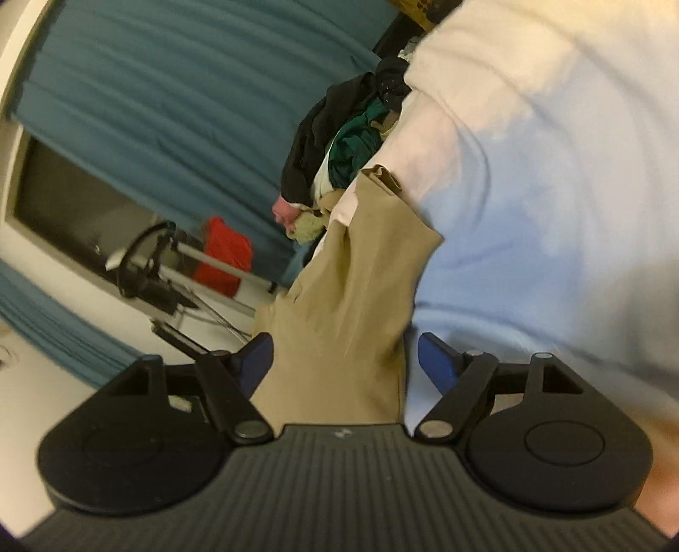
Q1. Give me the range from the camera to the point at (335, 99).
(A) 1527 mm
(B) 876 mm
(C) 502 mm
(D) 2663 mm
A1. B

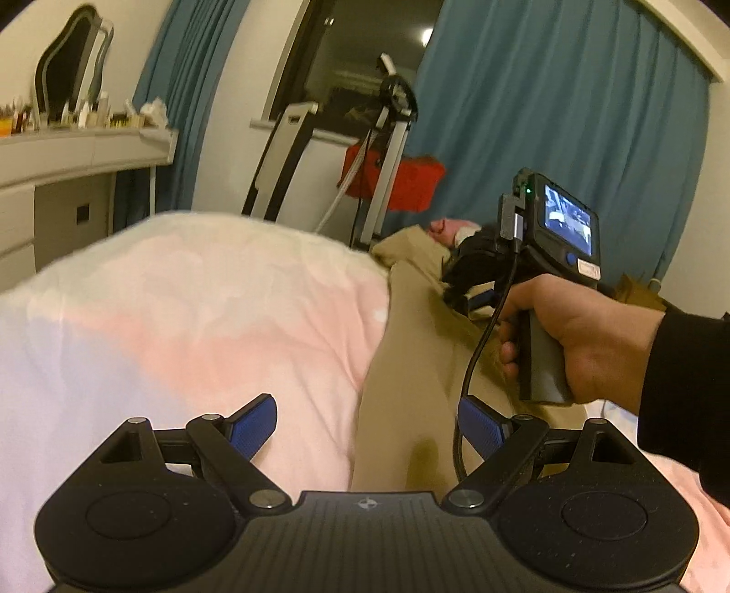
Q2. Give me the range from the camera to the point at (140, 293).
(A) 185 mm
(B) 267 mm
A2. B

